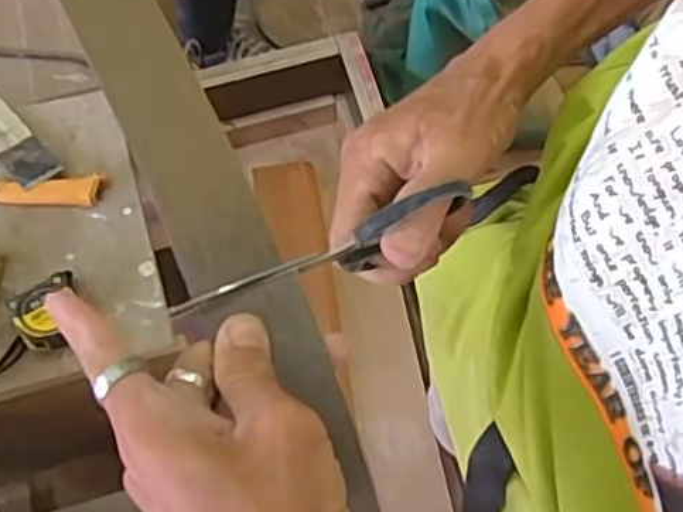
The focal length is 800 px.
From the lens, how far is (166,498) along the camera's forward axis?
0.875 ft

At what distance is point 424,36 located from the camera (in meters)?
1.17

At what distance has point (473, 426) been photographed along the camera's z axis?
46.9cm

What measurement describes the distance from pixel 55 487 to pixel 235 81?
628 millimetres

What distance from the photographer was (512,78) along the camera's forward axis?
1.209 feet

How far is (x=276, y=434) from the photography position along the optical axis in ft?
0.89

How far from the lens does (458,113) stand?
14.07 inches

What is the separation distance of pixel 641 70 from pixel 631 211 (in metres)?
0.05

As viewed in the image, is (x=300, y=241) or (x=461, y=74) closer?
(x=461, y=74)

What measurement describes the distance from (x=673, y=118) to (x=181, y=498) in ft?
0.69

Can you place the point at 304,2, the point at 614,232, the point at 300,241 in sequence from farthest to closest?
the point at 304,2, the point at 300,241, the point at 614,232

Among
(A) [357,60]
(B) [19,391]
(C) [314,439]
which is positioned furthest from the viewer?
(A) [357,60]

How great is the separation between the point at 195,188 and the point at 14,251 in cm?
62.6

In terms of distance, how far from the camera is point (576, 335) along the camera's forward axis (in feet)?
1.06

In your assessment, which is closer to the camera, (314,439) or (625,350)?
(314,439)

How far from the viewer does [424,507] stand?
94.4cm

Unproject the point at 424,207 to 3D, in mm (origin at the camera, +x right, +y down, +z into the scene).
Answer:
(34, -20, 325)

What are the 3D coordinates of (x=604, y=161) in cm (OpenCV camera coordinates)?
(10.0, -3.6, 30.1)

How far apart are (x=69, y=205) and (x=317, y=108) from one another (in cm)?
51.3

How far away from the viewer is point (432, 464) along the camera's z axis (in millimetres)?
962

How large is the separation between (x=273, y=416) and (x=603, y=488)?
14.8 centimetres

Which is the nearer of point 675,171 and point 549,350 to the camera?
point 675,171

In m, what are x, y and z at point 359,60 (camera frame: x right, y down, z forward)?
(0.028, -0.296, 1.204)
